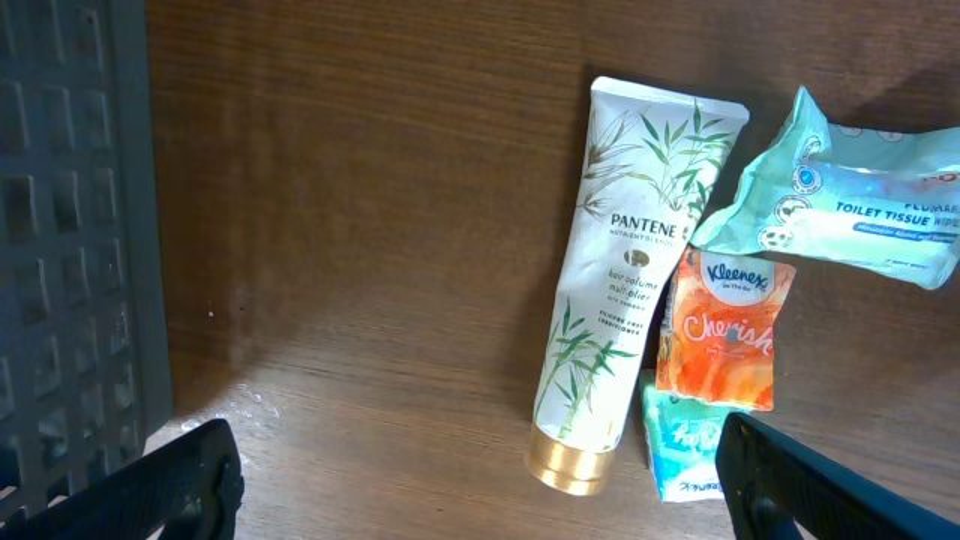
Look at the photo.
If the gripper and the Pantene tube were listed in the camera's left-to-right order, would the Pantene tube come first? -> no
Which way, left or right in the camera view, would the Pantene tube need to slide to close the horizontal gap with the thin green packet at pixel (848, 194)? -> right
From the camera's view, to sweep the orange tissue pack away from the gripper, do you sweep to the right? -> yes
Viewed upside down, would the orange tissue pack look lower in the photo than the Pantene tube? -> no
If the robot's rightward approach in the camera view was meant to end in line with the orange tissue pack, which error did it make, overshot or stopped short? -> stopped short
